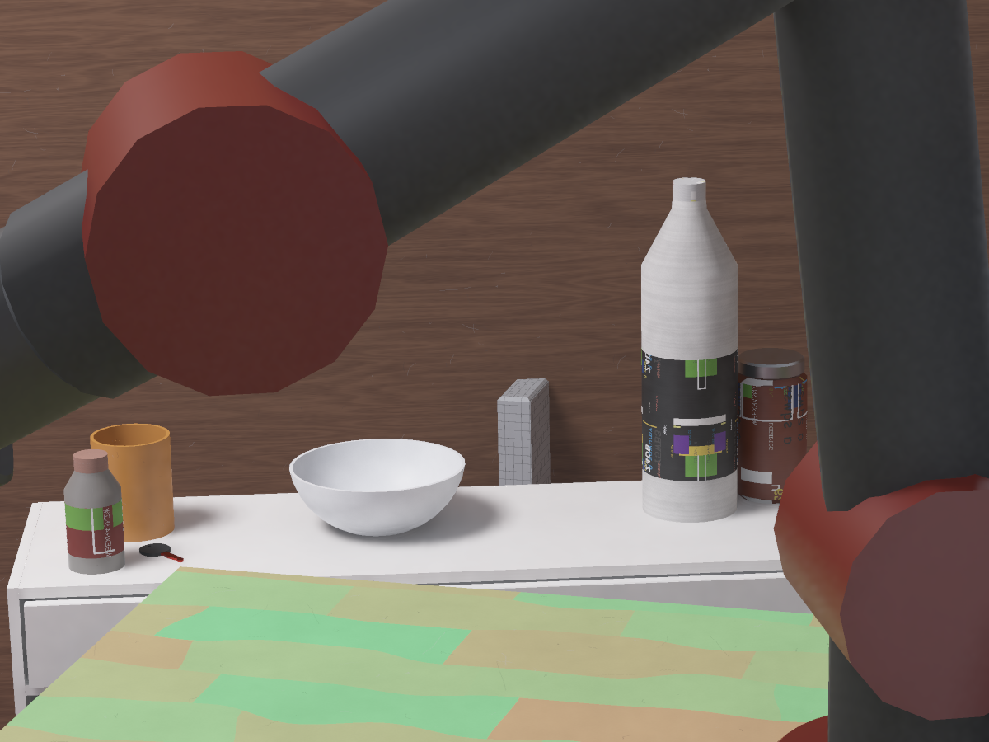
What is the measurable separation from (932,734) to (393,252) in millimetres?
2167

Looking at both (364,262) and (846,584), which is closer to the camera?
(364,262)

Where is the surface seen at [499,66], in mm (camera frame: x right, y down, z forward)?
(2, -105, 1017)

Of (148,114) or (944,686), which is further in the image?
(944,686)

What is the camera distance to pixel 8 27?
323.7cm

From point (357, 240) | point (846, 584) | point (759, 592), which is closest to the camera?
point (357, 240)

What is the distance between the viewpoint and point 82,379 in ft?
3.33

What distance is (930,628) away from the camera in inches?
46.13

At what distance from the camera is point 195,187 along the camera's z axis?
3.115 feet

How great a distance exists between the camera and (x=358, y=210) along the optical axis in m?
0.96

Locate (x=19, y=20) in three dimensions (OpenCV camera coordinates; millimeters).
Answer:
(-520, -384, 3236)

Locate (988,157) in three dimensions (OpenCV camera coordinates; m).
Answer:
(0.558, -0.241, 3.340)

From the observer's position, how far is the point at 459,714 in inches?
54.91

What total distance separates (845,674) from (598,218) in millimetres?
2138

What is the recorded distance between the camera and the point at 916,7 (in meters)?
1.12

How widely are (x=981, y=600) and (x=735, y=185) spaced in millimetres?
2182

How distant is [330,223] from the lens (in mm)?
959

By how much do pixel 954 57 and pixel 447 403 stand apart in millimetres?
2264

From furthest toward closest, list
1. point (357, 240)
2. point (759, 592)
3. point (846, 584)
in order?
point (759, 592) > point (846, 584) > point (357, 240)

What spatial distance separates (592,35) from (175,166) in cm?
17.1

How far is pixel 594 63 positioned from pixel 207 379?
0.18 meters

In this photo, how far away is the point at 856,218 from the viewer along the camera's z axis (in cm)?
114.4
